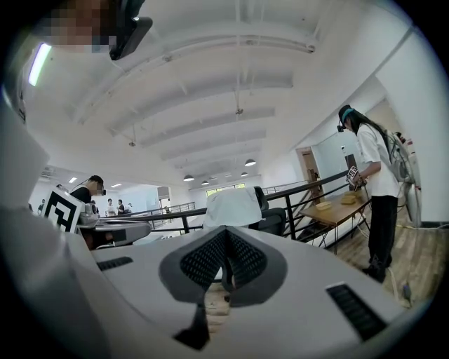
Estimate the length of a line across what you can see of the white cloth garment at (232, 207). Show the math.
Physical size ≈ 27.1 cm
Opposite edges: (207, 210), (258, 205)
Size in pixels = √((258 - 207)² + (210 - 205)²) = 51 px
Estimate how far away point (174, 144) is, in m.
4.749
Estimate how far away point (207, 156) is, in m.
6.305
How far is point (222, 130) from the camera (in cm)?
446.0
